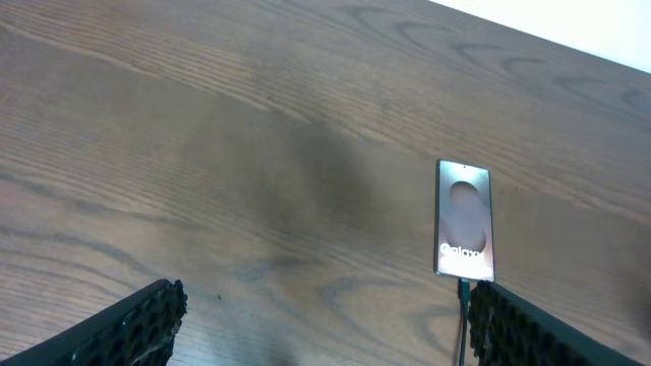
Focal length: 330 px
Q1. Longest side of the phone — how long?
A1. Lengthwise, the phone comes in at around 15.8 cm.

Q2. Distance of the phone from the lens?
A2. The camera is separated from the phone by 42.0 cm.

